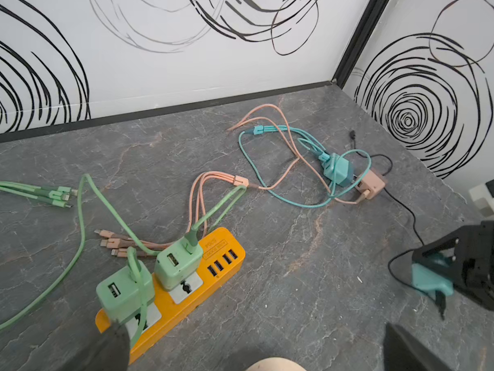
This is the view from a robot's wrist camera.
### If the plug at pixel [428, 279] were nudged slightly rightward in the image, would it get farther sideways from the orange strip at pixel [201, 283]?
Yes.

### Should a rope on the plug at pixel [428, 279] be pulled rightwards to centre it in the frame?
No.

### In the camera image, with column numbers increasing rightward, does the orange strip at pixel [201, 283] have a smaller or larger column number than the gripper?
Smaller.

